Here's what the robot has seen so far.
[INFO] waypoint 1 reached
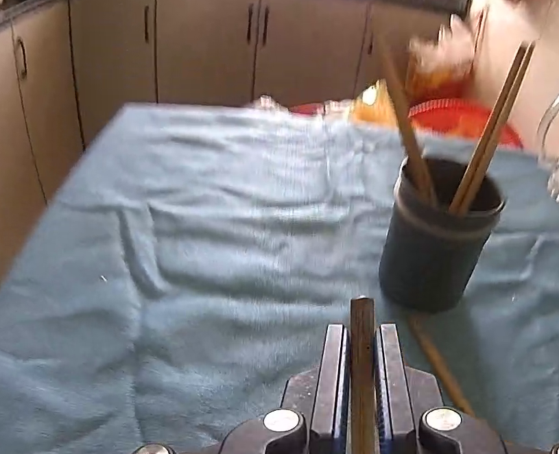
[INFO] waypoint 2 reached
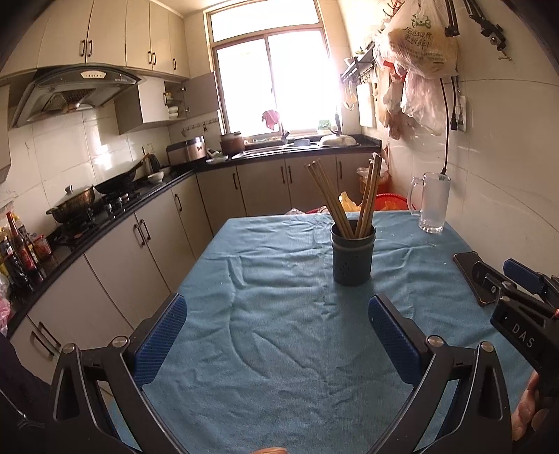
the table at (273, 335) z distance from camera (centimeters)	30.7
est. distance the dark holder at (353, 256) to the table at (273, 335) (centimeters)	18.4
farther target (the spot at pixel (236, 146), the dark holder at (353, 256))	spot at pixel (236, 146)
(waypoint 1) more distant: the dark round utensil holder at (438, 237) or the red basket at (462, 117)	red basket
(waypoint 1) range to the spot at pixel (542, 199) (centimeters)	47.1
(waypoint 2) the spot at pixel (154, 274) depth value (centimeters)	108.9
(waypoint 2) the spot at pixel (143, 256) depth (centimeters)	101.7
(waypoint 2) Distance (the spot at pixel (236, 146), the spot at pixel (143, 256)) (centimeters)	127.1
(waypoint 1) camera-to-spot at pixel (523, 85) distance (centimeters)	89.9
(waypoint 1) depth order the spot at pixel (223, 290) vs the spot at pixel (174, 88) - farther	spot at pixel (174, 88)
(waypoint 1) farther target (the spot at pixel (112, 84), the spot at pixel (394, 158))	spot at pixel (112, 84)
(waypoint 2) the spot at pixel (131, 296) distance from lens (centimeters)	89.0
